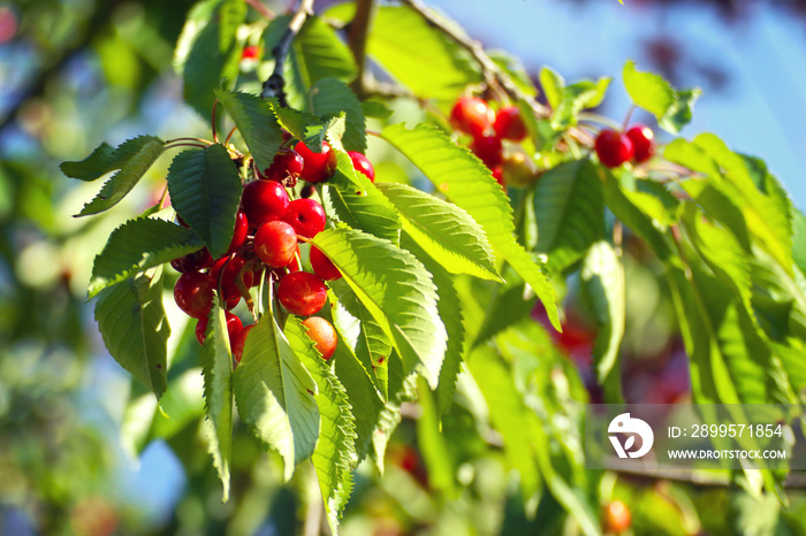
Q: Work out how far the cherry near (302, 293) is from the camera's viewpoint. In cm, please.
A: 36.8 centimetres
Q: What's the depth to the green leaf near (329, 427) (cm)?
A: 35.7 centimetres
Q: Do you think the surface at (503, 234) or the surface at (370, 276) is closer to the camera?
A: the surface at (370, 276)
